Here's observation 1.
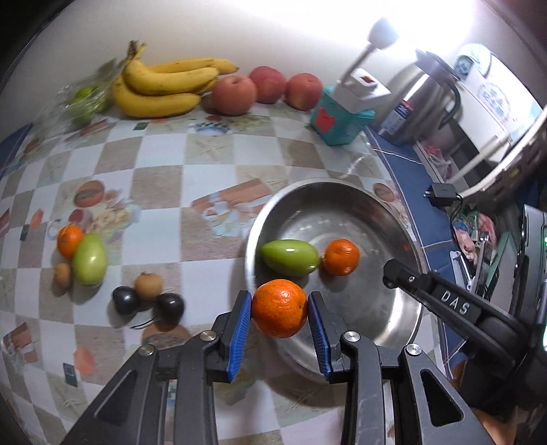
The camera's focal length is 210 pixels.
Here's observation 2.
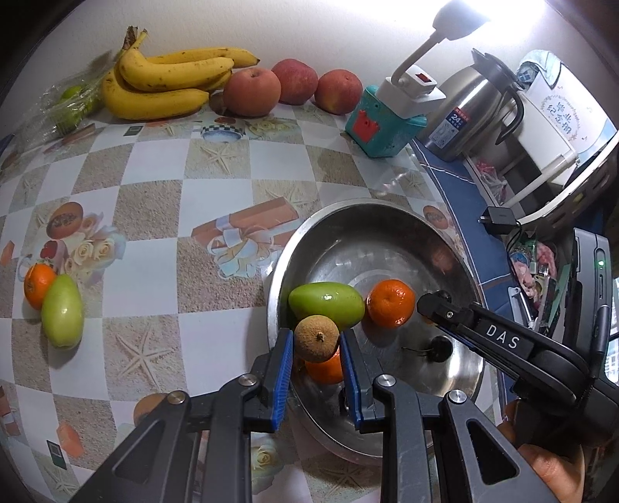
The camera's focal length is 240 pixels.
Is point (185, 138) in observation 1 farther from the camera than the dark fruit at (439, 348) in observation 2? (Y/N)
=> Y.
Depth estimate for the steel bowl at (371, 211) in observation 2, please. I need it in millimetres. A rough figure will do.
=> 216 mm.
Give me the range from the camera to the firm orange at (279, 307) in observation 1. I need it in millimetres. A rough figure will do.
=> 112 mm.
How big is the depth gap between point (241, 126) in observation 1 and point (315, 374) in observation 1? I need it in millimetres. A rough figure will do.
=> 135 mm.
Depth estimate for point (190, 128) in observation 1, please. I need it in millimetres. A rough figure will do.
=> 258 mm.
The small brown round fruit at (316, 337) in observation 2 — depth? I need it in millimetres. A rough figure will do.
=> 118 mm.
